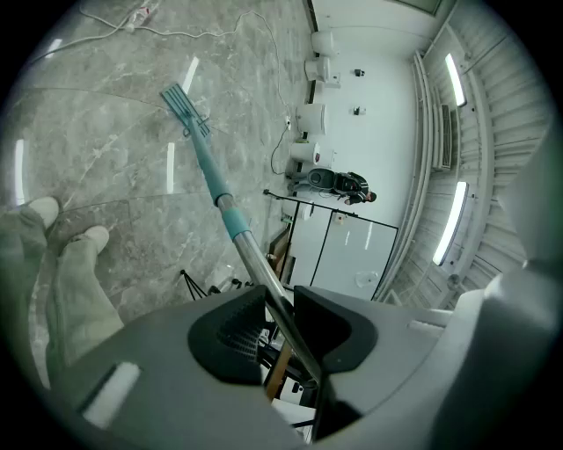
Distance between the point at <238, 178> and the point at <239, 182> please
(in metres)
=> about 0.03 meters
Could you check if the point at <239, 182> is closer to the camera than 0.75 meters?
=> no
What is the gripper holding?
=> A metal pole with a teal pronged head
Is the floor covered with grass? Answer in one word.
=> No
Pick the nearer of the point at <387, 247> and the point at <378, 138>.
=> the point at <387, 247>
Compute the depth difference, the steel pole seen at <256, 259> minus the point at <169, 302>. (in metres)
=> about -0.51 meters
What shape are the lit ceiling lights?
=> Long, narrow strips
